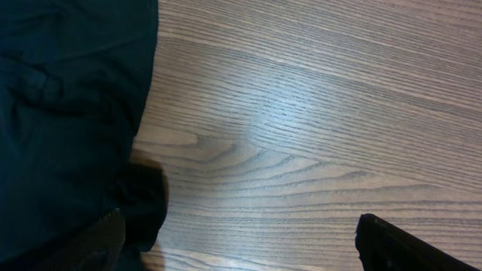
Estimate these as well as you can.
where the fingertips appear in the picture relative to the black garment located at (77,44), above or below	Below
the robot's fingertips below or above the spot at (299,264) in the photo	Above
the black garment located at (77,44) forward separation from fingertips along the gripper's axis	5.9 inches
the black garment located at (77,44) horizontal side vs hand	Left
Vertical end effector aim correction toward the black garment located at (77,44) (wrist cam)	Up
